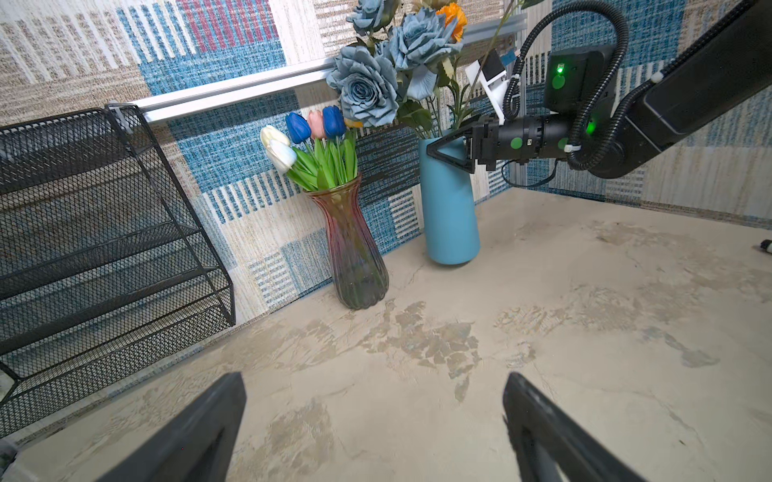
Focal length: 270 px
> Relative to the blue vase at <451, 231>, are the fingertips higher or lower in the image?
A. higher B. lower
B. lower
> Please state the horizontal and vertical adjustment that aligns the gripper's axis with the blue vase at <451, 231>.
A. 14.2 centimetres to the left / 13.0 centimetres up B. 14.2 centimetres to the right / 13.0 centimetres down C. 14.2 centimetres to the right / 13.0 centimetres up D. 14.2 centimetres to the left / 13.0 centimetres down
B. 14.2 centimetres to the right / 13.0 centimetres down
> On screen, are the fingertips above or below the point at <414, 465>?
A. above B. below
A. above
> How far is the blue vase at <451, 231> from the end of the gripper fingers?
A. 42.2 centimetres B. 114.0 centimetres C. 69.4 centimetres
A. 42.2 centimetres
